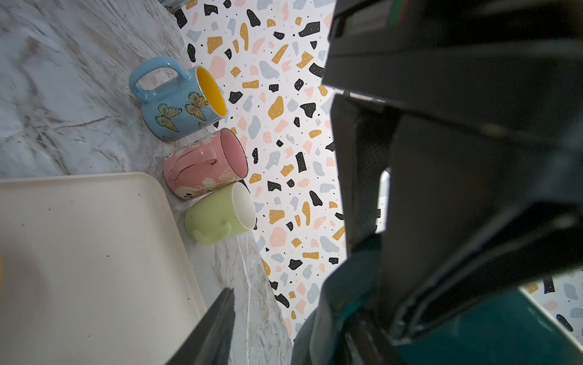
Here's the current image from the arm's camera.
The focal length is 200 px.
<question>To tow the teal handle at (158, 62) toward the nearer side edge of the picture, do you pull it left? Format: JSON</question>
<answer>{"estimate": "yes"}</answer>
<question>Cropping in from just one edge, from which edge, bottom or top, would the teal handle survive longer than the green mug at (221, 216)? Format: JSON</question>
<answer>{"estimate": "bottom"}</answer>
<question>If you crop this photo a little at a time from the bottom edge, which of the blue butterfly mug at (183, 105) or the green mug at (221, 216) gets cut off first? Format: JSON</question>
<answer>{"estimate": "the green mug"}</answer>
<question>Should the operator aim the camera further right or left to frame the cream plastic tray at (102, 298) in the middle? Format: JSON</question>
<answer>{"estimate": "left"}</answer>
